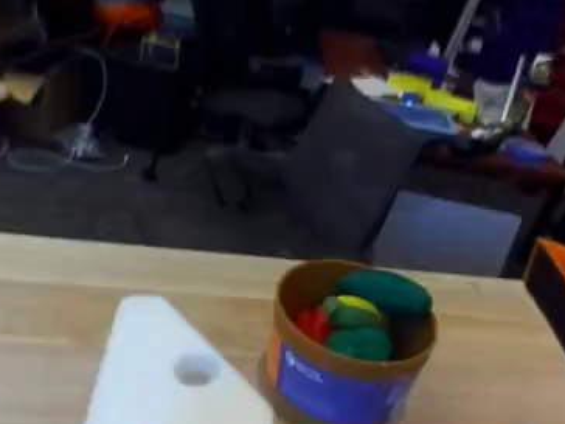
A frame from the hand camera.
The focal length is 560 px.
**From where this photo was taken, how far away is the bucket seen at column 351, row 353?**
Approx. 1.4 ft.

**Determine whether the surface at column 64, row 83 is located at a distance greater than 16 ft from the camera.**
Nope.

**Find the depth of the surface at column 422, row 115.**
Approx. 5.5 ft.

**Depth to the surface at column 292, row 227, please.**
Approx. 8.8 ft.

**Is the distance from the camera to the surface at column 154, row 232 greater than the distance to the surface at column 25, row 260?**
Yep.

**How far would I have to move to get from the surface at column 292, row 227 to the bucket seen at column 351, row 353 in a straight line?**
Approx. 7.4 ft.

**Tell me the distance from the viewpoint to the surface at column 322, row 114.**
Approx. 5.2 ft.

